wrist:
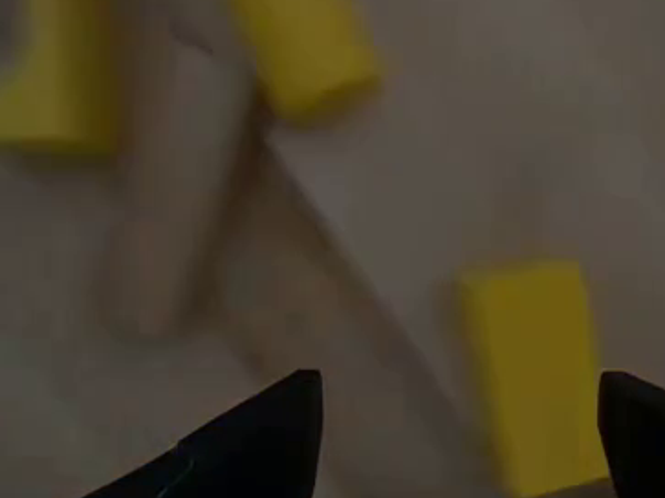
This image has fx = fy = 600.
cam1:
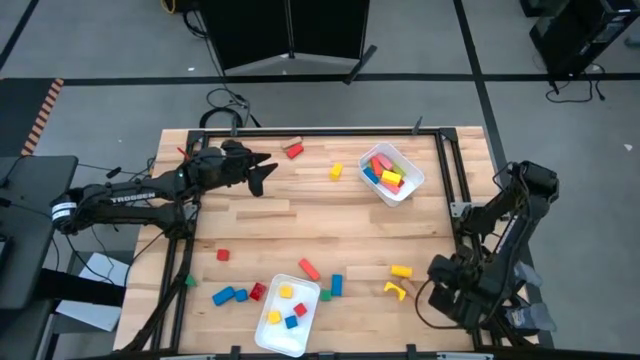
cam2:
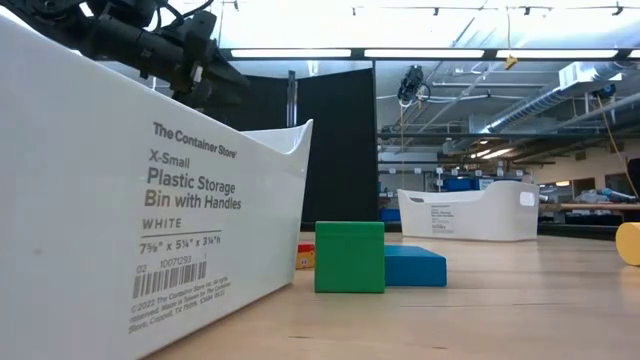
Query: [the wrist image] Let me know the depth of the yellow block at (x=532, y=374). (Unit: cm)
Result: About 15.3 cm.
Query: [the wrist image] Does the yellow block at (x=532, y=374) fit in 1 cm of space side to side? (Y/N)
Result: N
